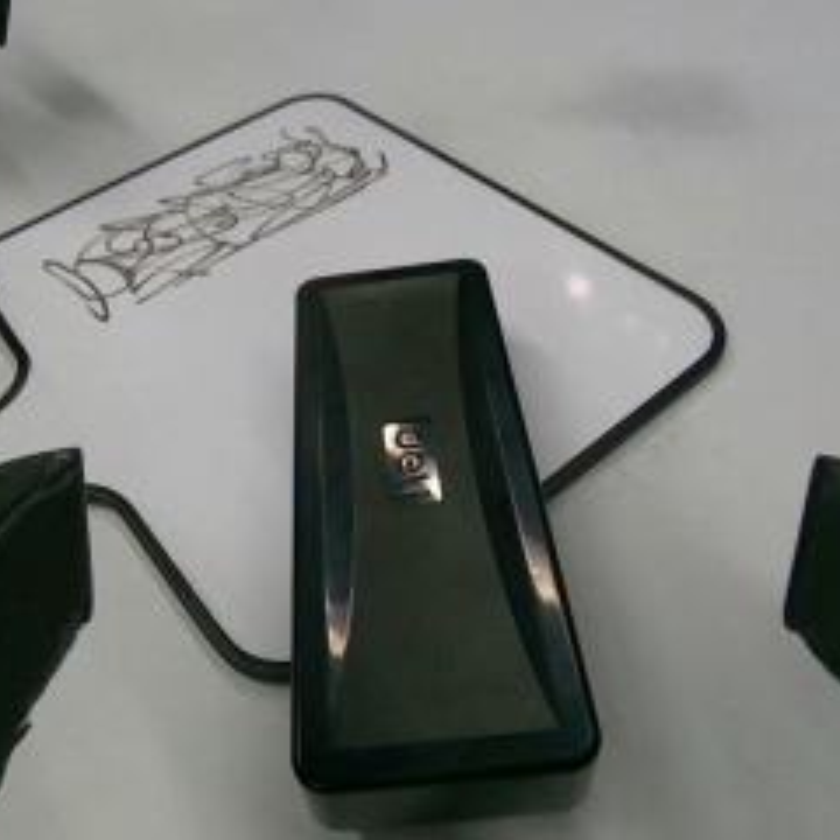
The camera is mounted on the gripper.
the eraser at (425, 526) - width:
0.05 meters.
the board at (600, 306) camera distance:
0.22 meters.
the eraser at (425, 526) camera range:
0.14 meters.
